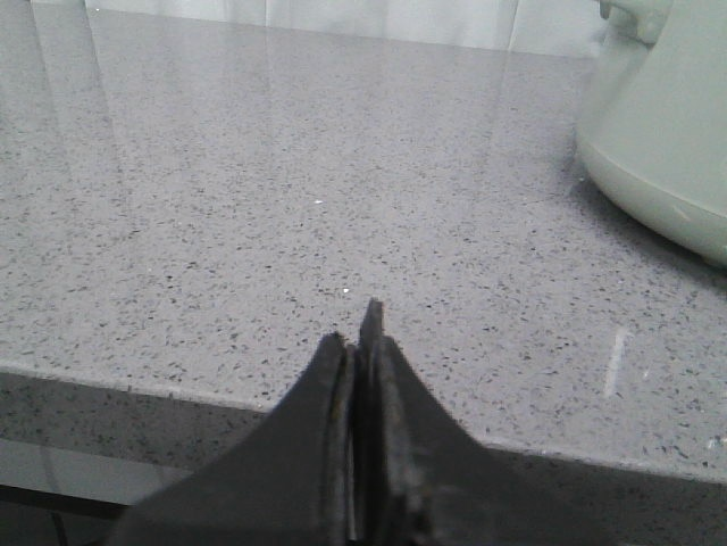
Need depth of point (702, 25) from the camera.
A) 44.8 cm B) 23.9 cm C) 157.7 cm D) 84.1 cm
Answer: B) 23.9 cm
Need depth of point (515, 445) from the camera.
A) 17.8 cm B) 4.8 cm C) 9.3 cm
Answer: A) 17.8 cm
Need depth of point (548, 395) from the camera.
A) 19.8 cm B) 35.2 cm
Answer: A) 19.8 cm
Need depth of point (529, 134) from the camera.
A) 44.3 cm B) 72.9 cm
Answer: A) 44.3 cm
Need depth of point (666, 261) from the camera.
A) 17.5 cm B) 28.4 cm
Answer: B) 28.4 cm
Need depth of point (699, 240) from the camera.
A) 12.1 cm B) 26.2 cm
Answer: B) 26.2 cm
